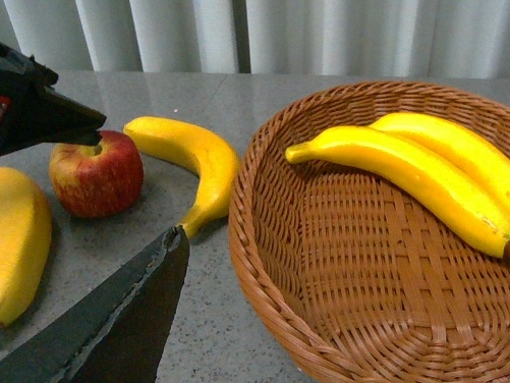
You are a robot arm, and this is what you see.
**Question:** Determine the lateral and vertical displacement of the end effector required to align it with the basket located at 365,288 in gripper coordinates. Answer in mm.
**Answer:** 30 mm right, 148 mm down.

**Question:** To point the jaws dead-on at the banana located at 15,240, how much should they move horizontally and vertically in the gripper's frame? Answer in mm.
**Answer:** 207 mm left, 125 mm down.

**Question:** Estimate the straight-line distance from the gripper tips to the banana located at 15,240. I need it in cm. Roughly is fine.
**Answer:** Roughly 27 cm.

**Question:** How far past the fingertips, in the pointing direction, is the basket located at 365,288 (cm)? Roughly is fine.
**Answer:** Roughly 11 cm.

